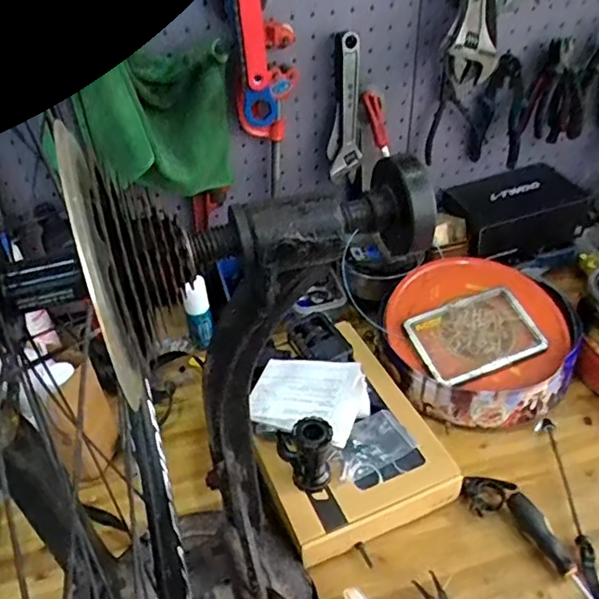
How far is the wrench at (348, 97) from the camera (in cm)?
85.7
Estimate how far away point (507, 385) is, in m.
0.824
